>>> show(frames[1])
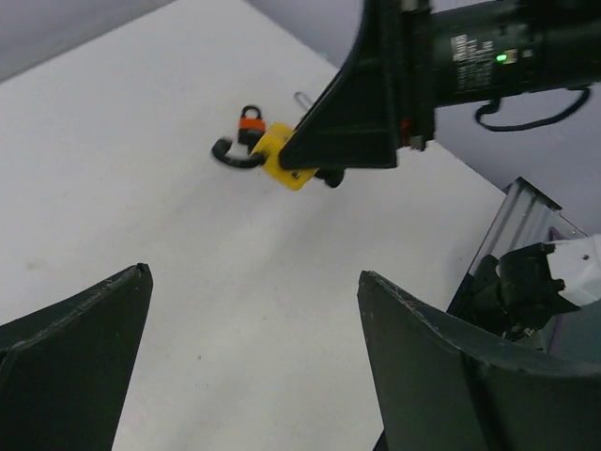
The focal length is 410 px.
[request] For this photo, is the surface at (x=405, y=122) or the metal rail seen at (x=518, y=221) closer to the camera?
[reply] The surface at (x=405, y=122) is closest.
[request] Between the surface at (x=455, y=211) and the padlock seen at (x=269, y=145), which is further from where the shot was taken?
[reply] I'd go with the surface at (x=455, y=211).
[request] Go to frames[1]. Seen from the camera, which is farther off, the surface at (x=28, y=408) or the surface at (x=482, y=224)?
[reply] The surface at (x=482, y=224), I'd say.
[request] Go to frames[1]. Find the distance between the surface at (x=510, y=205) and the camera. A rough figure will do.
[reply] It's roughly 75cm from the lens.
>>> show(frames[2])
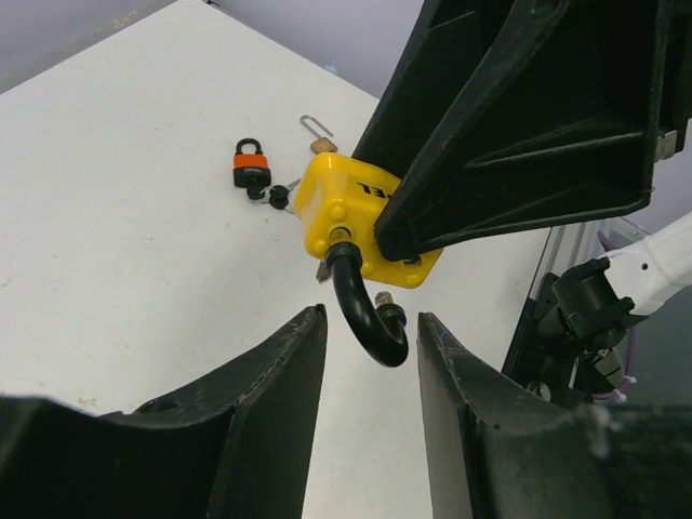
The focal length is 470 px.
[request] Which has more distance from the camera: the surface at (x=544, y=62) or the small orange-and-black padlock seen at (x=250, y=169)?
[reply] The small orange-and-black padlock seen at (x=250, y=169), by depth.
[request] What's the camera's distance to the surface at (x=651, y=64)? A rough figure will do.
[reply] 11cm or so.
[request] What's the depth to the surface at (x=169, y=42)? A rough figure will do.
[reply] 73cm, roughly.
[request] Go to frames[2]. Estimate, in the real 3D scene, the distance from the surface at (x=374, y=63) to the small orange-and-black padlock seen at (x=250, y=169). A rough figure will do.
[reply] Somewhere around 32cm.
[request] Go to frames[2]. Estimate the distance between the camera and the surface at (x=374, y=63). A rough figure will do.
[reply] I'd estimate 77cm.
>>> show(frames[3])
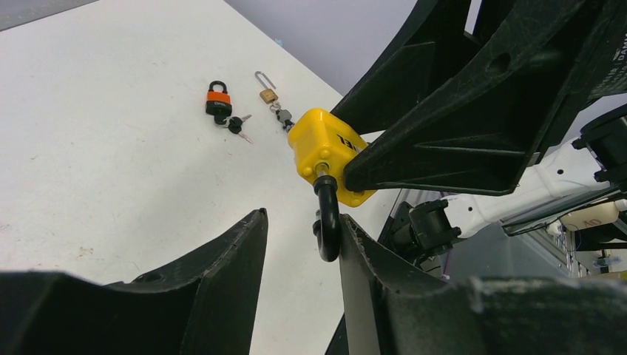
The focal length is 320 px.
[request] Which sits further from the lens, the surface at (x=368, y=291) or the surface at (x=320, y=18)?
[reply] The surface at (x=320, y=18) is deeper.
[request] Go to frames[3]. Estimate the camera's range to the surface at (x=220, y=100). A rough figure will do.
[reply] I'd estimate 58cm.
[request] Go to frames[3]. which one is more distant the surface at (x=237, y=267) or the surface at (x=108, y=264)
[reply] The surface at (x=108, y=264), by depth.
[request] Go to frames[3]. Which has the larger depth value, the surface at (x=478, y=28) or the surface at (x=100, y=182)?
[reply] That's the surface at (x=100, y=182).
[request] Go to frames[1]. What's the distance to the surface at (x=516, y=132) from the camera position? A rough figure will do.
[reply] 74cm, roughly.
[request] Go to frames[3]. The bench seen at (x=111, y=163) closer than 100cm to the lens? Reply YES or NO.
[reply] YES
